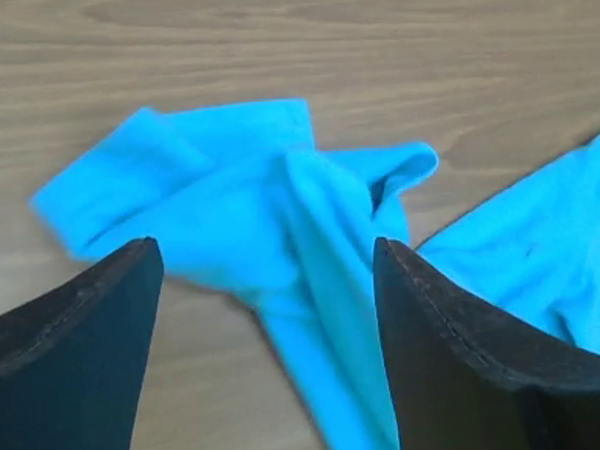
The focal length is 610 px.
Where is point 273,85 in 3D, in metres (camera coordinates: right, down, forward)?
(-0.015, -0.079, 0.336)

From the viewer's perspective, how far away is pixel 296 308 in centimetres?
30.6

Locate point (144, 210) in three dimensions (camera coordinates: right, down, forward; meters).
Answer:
(-0.071, -0.007, 0.274)

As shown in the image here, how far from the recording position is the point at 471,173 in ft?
1.238

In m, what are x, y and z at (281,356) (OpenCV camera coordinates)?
(-0.010, 0.066, 0.311)

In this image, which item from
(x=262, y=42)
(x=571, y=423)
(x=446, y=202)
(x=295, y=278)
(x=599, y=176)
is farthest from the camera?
(x=599, y=176)

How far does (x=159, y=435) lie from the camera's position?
0.288 metres

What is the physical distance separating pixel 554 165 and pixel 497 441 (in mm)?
367

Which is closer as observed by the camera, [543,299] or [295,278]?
[295,278]

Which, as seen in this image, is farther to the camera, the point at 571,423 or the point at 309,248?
the point at 309,248

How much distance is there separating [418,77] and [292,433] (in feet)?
0.725

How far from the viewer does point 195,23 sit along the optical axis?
12.75 inches

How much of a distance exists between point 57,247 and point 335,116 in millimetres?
166

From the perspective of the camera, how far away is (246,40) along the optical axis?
0.333m

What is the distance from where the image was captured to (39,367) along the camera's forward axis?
0.079 meters

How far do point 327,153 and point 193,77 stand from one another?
84mm

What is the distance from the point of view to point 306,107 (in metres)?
0.332

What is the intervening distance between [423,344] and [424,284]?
15mm

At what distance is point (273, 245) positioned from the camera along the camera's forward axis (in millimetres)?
289

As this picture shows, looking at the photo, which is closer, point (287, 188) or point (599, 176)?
point (287, 188)

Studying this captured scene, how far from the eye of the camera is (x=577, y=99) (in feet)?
1.382

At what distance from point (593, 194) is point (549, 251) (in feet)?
0.189

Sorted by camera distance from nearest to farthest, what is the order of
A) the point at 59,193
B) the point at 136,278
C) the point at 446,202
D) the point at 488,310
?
the point at 488,310
the point at 136,278
the point at 59,193
the point at 446,202
